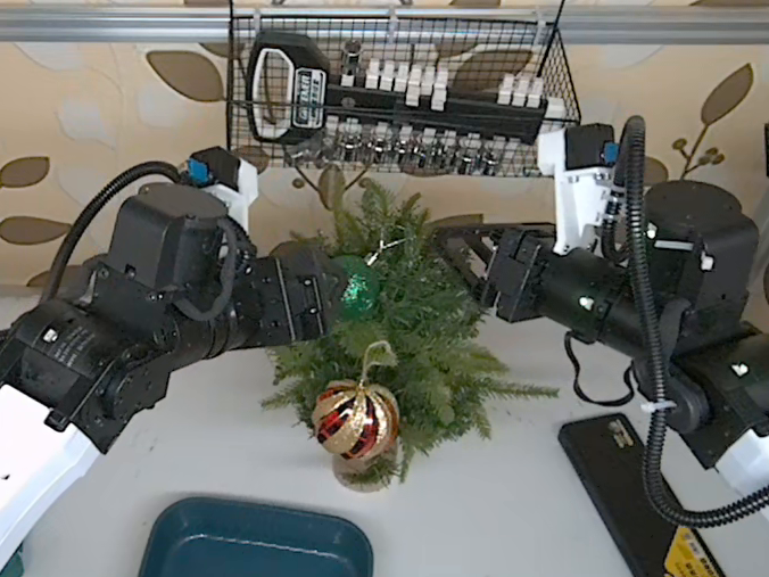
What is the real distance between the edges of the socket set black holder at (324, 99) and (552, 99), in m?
0.228
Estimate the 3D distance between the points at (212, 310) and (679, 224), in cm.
29.2
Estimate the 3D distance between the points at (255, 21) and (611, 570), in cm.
73.9
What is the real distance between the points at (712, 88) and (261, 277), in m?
0.740
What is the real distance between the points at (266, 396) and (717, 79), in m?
0.678
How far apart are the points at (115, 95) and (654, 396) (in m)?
0.751
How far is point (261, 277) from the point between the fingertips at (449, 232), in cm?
18.9
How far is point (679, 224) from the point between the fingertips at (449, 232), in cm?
21.2
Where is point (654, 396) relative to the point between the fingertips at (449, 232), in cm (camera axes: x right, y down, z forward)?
9.5, 13.2, -16.6
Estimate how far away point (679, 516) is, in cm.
49.4
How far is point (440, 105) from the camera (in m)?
0.840
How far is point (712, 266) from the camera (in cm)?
50.4
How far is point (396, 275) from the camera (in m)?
0.762
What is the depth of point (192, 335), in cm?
54.2
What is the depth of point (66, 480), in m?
0.473
